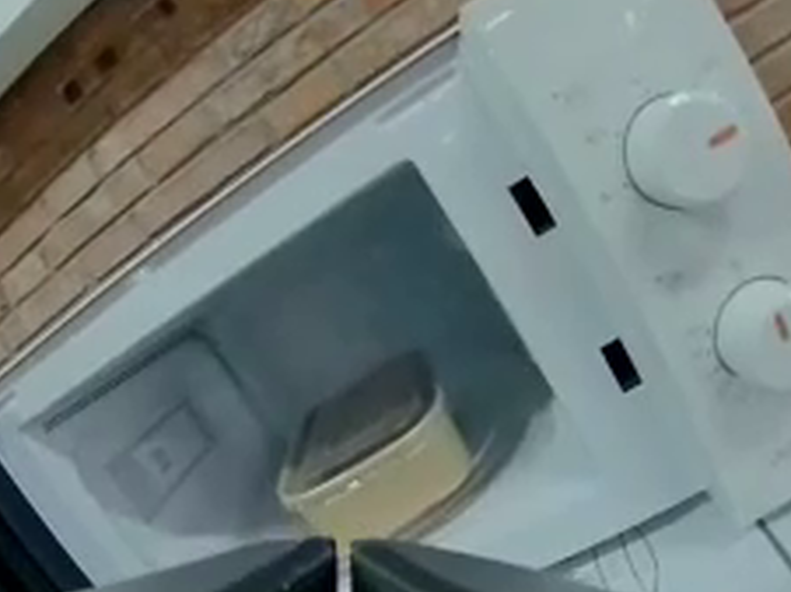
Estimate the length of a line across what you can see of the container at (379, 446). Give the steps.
True size ≈ 10.9 cm
Edge pixels: (292, 514), (451, 411)
Apparent size = sqrt((451 - 292)^2 + (514 - 411)^2) = 189 px
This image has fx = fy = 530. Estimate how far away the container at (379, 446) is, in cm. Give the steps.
Distance from the camera = focal length * true size / apparent size = 530 * 10.9 / 189 = 30.6 cm
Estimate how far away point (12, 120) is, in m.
0.762
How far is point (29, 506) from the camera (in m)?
0.284
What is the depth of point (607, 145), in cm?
16.4
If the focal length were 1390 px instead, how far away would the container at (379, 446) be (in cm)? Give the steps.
Distance from the camera = focal length * true size / apparent size = 1390 * 10.9 / 189 = 80.2 cm
